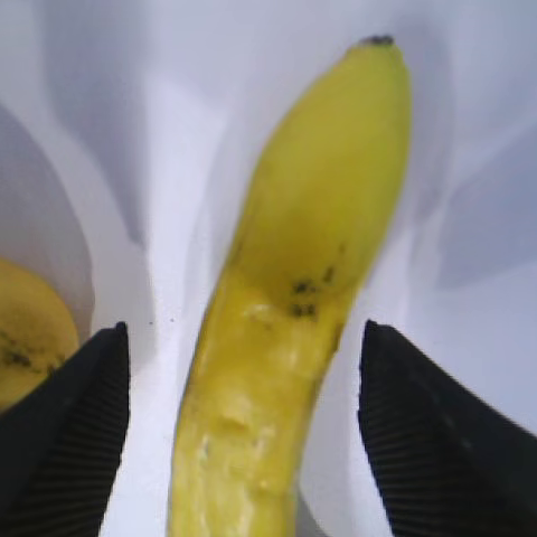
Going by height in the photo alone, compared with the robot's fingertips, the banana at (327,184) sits higher.
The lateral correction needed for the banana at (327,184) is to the right.
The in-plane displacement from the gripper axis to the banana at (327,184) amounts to 1.9 cm right and 3.7 cm up.
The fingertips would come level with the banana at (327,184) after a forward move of 1.3 cm.
